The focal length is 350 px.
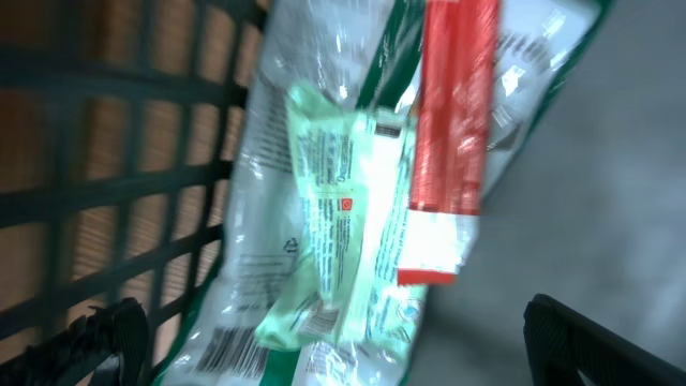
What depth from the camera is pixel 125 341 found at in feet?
0.26

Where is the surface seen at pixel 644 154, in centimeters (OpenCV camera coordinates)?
(13.6, -1.8, 15.6)

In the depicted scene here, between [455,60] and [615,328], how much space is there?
0.16m

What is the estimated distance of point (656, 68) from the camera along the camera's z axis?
14.8 cm

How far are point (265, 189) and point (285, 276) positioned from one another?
49mm

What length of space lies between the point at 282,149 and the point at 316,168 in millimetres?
28

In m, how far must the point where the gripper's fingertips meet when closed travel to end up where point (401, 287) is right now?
0.06

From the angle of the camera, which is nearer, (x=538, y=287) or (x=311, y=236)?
(x=311, y=236)

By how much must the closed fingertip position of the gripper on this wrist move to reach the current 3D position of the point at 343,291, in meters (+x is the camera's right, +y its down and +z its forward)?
(0.000, 0.011, 0.065)

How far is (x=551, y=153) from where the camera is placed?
16.5 centimetres

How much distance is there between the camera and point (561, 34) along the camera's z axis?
14.7 centimetres

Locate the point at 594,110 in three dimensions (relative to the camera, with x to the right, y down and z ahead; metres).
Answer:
(0.113, -0.038, 0.156)

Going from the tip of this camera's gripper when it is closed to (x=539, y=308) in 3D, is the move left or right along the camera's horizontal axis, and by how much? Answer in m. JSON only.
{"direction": "right", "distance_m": 0.049}

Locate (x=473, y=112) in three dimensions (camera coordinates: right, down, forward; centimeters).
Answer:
(4.9, -3.1, 13.3)

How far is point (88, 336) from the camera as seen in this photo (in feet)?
0.23

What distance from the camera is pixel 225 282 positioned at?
173mm

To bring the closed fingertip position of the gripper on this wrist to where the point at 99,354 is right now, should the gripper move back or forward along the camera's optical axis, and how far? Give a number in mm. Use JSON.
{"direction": "back", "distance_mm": 25}

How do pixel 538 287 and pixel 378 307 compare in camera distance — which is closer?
pixel 378 307

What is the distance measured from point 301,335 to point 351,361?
0.05 meters

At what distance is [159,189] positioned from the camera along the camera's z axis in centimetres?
15.1

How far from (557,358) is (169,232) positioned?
0.15 meters

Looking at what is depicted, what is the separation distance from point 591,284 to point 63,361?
20.9 cm

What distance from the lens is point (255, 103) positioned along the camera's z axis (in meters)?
0.16

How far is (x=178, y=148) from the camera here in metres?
0.15

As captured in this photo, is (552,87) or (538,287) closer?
(552,87)
